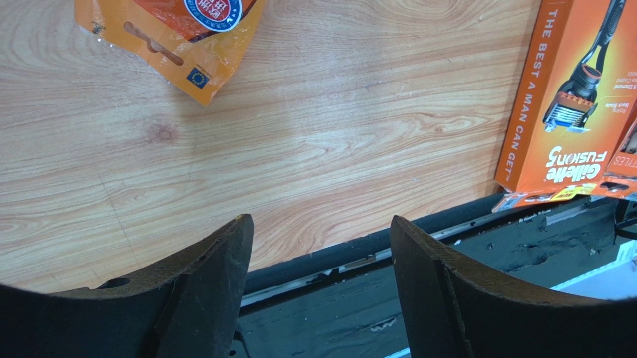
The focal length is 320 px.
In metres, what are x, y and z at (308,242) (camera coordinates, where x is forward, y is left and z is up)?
(0.246, 0.011, -0.046)

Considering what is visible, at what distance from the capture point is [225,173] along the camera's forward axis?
0.204 meters

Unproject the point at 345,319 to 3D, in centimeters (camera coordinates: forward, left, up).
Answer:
(29.0, -2.0, -12.4)

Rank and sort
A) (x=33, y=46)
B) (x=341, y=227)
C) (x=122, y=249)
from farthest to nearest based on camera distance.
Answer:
(x=341, y=227) → (x=122, y=249) → (x=33, y=46)

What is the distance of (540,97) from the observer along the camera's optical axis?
0.229 metres

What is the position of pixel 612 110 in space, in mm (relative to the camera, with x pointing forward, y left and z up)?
(253, -229, 57)

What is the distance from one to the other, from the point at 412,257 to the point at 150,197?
0.160 metres

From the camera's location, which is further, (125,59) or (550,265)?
(550,265)

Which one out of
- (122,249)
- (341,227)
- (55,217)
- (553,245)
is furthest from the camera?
(553,245)

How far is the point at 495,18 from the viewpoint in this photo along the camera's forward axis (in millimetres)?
215

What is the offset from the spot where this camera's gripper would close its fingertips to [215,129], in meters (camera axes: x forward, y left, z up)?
(0.041, 0.063, 0.050)

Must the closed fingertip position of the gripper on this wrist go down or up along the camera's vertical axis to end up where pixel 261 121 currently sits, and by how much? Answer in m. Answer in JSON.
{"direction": "up", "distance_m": 0.056}

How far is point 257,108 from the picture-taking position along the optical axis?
0.632 feet

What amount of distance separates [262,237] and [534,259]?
292 mm

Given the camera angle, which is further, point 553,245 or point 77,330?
point 553,245

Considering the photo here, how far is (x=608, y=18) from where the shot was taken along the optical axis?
215 millimetres

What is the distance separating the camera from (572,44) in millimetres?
215

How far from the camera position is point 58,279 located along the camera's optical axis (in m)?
0.200

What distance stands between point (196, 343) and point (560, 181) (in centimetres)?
30.3

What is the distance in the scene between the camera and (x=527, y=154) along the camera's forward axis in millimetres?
245

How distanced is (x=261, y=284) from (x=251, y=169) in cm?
10.2

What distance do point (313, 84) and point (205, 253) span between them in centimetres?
13.2

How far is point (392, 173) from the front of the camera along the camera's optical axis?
0.243 meters

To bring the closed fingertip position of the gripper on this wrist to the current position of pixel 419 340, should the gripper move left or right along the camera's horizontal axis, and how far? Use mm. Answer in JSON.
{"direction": "right", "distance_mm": 32}

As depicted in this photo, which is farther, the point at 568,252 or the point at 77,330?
the point at 568,252

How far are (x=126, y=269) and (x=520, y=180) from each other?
29.5 cm

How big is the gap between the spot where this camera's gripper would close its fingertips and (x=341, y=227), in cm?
10.3
